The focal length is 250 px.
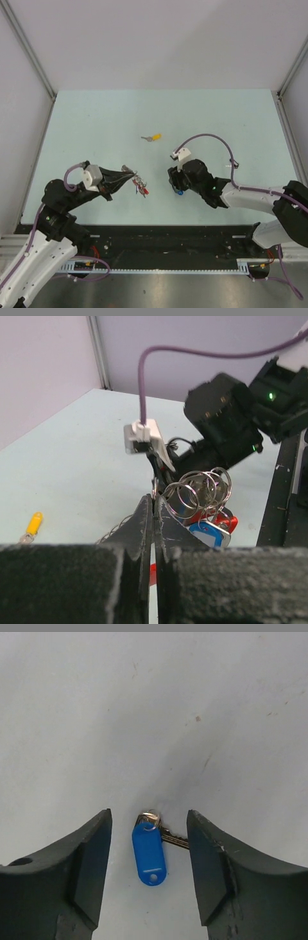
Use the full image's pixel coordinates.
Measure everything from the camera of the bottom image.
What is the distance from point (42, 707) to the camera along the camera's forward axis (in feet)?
0.707

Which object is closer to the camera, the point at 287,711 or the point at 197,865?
the point at 197,865

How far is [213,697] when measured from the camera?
20.7 cm

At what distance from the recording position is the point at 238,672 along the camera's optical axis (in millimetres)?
208

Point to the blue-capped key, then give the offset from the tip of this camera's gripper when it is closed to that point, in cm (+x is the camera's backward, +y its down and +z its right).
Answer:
(149, 853), offset (-4.0, 3.3, 0.0)

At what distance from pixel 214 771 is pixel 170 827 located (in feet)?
0.185

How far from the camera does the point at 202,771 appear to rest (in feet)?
0.658

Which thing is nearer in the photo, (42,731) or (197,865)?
(197,865)

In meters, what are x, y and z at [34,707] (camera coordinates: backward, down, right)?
(-0.216, -0.068, -0.104)

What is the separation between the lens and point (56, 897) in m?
0.064

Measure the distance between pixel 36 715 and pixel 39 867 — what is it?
18.2 cm

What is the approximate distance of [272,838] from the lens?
0.631 ft

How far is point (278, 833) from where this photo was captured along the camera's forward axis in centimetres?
19.2

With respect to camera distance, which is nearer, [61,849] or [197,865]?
[61,849]

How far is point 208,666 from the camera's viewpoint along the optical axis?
211mm

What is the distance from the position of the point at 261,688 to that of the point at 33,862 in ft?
0.684

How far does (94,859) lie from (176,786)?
11.0 centimetres

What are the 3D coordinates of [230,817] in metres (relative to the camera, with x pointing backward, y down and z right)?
(-0.196, 0.024, 0.060)
